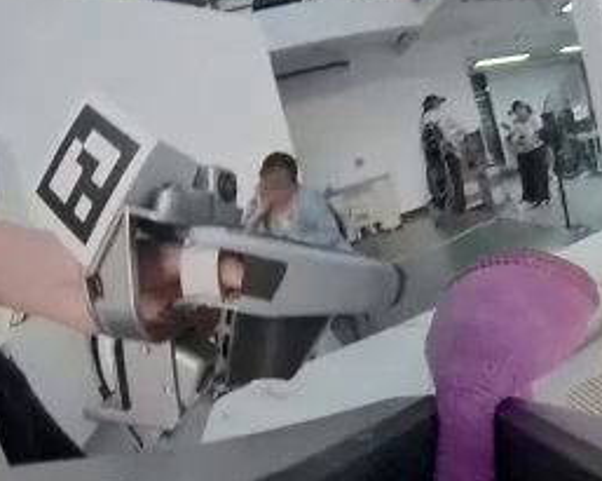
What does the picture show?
A tilted view of a bright indoor room shows a purple item at the gripper in front, a hand in a grey device with a square marker, and several people in the background.
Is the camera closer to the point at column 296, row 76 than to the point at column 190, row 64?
No
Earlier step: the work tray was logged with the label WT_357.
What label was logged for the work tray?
The work tray was logged as WT_357.
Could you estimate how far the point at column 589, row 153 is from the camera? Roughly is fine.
Roughly 3.2 m.
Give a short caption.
Hand-held gripper at work in a bright room
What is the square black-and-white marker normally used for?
It is normally used to let a camera track an object's position and orientation.
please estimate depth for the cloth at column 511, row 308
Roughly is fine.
0.1 m.
